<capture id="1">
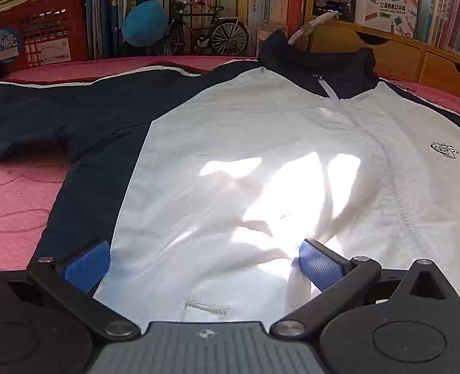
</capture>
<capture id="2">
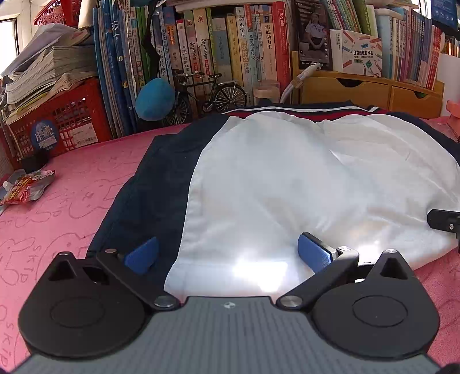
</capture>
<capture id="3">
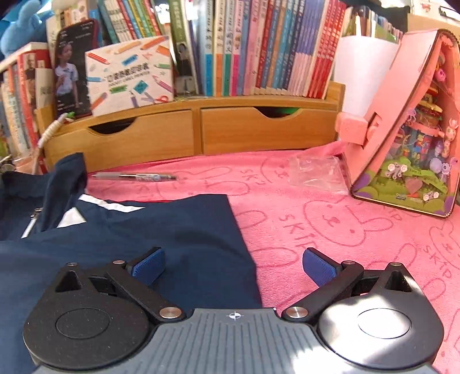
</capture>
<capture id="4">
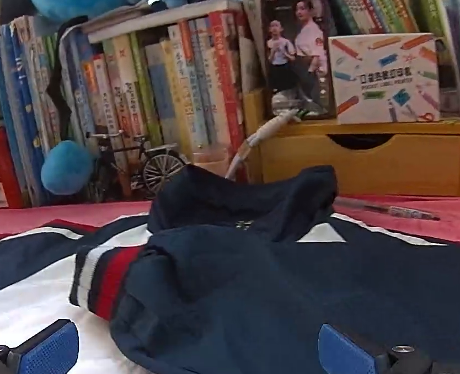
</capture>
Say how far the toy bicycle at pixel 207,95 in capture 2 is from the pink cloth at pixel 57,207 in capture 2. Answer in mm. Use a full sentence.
The Euclidean distance from the toy bicycle at pixel 207,95 in capture 2 to the pink cloth at pixel 57,207 in capture 2 measures 323 millimeters.

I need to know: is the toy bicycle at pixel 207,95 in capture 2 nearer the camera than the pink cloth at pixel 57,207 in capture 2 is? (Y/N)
N.

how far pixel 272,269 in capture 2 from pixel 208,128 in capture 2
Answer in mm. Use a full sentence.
The distance from pixel 272,269 in capture 2 to pixel 208,128 in capture 2 is 179 millimeters.

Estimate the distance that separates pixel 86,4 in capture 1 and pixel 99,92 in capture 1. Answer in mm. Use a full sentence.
The direct distance between pixel 86,4 in capture 1 and pixel 99,92 in capture 1 works out to 203 millimeters.

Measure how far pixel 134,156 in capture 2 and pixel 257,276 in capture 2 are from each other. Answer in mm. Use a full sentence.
Pixel 134,156 in capture 2 and pixel 257,276 in capture 2 are 266 millimeters apart.

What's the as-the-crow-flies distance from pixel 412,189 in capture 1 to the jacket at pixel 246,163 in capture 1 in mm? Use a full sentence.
The Euclidean distance from pixel 412,189 in capture 1 to the jacket at pixel 246,163 in capture 1 measures 135 millimeters.

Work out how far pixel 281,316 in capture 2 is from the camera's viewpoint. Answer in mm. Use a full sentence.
The image puts pixel 281,316 in capture 2 at a depth of 52 millimeters.

